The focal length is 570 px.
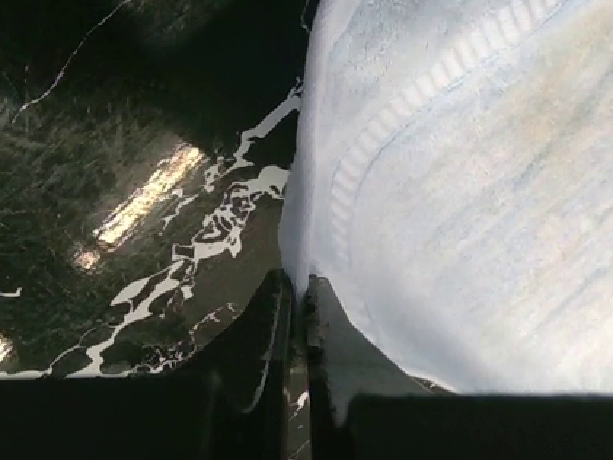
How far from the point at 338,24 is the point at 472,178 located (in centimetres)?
10.1

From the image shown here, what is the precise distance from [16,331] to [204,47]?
0.386ft

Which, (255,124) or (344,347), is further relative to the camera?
(255,124)

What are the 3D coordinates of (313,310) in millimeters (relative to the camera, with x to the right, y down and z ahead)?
(1, 15, 109)

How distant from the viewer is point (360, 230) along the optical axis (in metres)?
0.227

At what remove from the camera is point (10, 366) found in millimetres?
205

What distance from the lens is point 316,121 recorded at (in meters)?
0.193

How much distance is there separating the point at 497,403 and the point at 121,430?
0.021 m

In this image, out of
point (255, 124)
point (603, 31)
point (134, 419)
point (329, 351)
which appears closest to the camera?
point (134, 419)

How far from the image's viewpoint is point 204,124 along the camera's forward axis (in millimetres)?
181

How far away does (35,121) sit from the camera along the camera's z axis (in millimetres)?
155

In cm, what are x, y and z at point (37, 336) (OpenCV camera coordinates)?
(-9.6, 3.8, 20.3)

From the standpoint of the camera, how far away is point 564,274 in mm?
336

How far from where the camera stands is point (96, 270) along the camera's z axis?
7.77 inches

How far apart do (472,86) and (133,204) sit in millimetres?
132

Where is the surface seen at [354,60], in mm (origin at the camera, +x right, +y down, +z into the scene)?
(16, -56, 187)

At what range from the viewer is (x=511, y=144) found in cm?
24.6

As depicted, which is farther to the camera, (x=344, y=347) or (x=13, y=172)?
(x=13, y=172)

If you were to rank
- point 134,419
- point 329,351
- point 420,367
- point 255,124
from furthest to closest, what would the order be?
point 420,367 > point 255,124 > point 329,351 > point 134,419

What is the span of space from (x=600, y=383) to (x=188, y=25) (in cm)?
45.7

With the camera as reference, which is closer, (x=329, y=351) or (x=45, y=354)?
(x=329, y=351)

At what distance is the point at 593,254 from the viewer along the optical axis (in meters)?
0.341

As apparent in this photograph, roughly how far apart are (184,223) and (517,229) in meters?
0.171
